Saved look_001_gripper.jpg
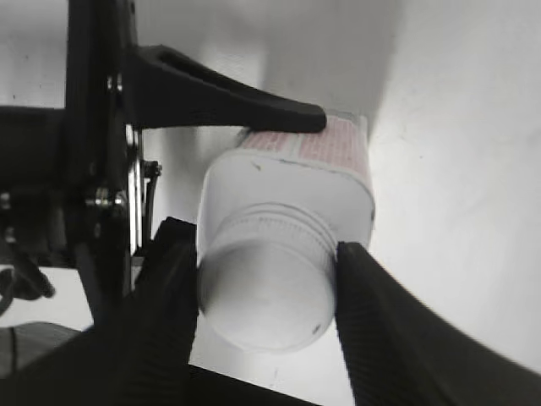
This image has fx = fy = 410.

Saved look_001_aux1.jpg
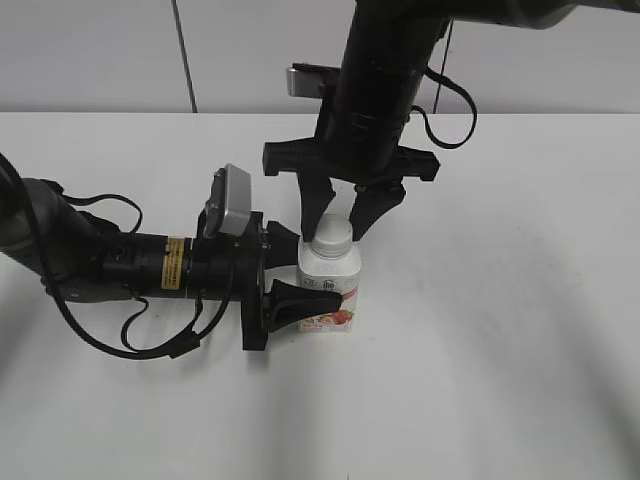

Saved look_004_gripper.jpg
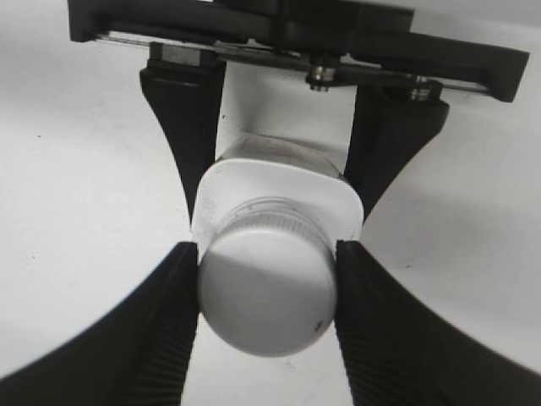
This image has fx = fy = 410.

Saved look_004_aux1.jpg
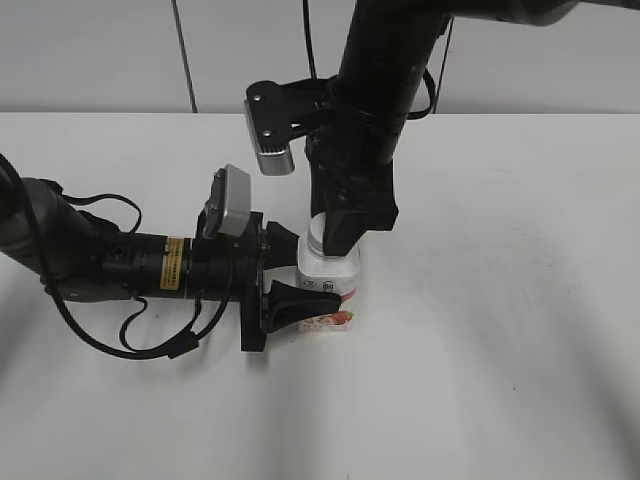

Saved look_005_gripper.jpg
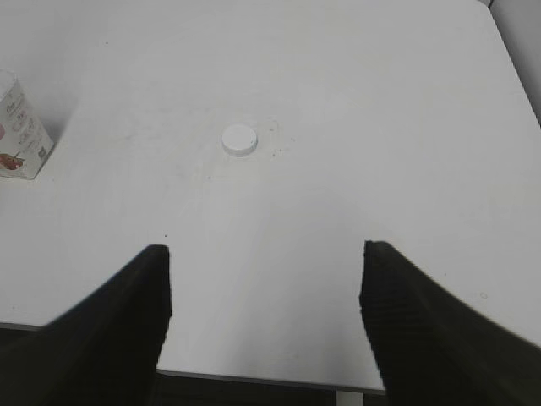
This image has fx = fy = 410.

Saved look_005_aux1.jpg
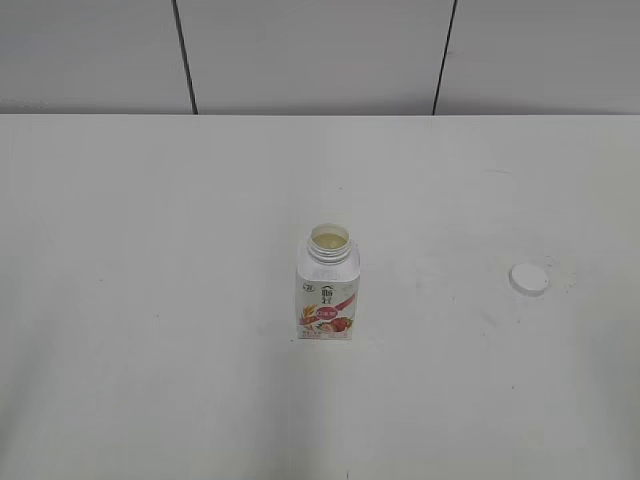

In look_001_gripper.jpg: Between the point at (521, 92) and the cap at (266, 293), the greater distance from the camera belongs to the point at (521, 92).
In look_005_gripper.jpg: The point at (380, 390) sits 31.6 centimeters from the camera.
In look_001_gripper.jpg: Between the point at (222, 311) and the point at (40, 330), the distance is 27.8 centimeters.
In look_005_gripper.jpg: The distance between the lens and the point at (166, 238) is 38.6 centimeters.
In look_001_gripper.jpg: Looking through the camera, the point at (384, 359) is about 7.8 centimeters away.
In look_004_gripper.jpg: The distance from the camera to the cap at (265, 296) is 10.8 centimeters.
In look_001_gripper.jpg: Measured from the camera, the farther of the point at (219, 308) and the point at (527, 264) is the point at (527, 264).
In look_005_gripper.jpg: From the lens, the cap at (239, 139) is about 45.8 centimeters away.
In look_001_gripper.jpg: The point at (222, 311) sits 11.1 centimeters from the camera.
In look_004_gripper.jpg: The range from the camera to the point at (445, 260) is 23.2 centimeters.
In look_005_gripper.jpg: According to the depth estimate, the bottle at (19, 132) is 38.9 centimeters from the camera.
